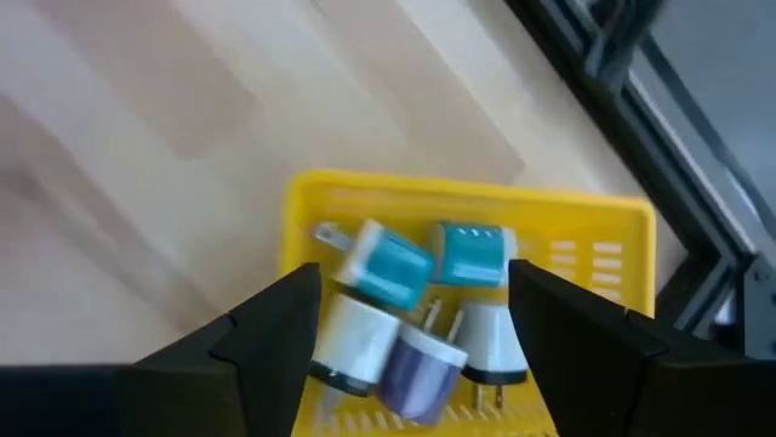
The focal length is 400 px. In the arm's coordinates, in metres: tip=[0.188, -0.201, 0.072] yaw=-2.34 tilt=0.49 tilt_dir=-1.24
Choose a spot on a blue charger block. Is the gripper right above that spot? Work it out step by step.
Blue charger block: at (386, 267)
Spot straight below the gripper: (384, 271)
Gap right in the picture: about 0.000 m
Gap up in the picture: about 0.001 m
Picture right, in the arm's axes = (cos(yaw), sin(yaw)) = (cos(-2.34), sin(-2.34)) = (-0.696, -0.718)
Picture up, in the arm's axes = (-sin(yaw), cos(yaw)) = (0.718, -0.696)
Move = gap right * picture right + gap up * picture up = 0.000 * (-0.696, -0.718) + 0.001 * (0.718, -0.696) = (0.001, -0.001) m
New position = tip + move = (0.188, -0.201) + (0.001, -0.001) = (0.189, -0.202) m
Length of the move = sqrt(0.001^2 + (-0.001)^2) = 0.001 m
Lined up (within 0.02 m)? 0.001 < 0.02, so yes
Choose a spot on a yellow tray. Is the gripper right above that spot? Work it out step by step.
Yellow tray: at (586, 232)
Spot straight below the gripper: (384, 271)
Gap right in the picture: about 0.105 m
Gap up in the picture: about 0.017 m
Picture right, in the arm's axes = (cos(yaw), sin(yaw)) = (cos(-2.34), sin(-2.34)) = (-0.696, -0.718)
Picture up, in the arm's axes = (-sin(yaw), cos(yaw)) = (0.718, -0.696)
Move = gap right * picture right + gap up * picture up = 0.105 * (-0.696, -0.718) + 0.017 * (0.718, -0.696) = (-0.061, -0.087) m
New position = tip + move = (0.188, -0.201) + (-0.061, -0.087) = (0.127, -0.288) m
Length of the move = sqrt((-0.061)^2 + (-0.087)^2) = 0.106 m
Lined up (within 0.02 m)? 0.106 >= 0.02, so no
